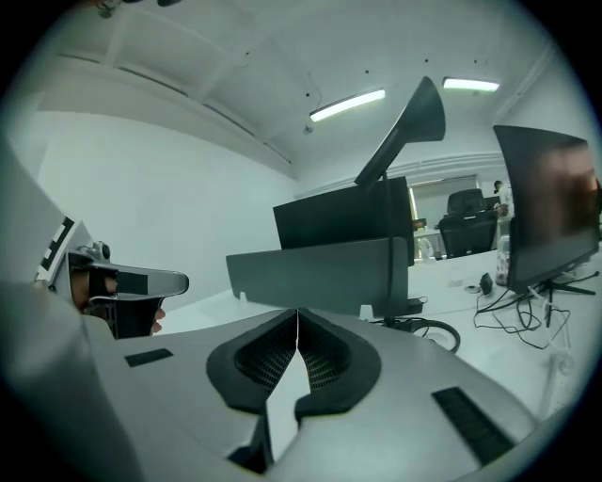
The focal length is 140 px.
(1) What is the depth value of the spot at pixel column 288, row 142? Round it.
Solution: Roughly 10 ft.
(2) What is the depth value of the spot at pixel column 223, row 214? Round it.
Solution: Roughly 6 ft.
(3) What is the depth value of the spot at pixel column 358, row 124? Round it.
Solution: Roughly 8 ft.
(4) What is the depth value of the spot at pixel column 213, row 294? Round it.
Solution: Roughly 5 ft.
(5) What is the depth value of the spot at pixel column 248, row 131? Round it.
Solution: Roughly 8 ft.
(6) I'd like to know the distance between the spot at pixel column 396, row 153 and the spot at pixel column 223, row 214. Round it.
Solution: Roughly 6 ft.
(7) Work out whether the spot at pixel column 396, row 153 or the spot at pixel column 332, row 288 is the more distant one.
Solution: The spot at pixel column 332, row 288.
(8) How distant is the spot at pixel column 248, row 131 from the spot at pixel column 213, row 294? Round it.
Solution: Roughly 10 ft.
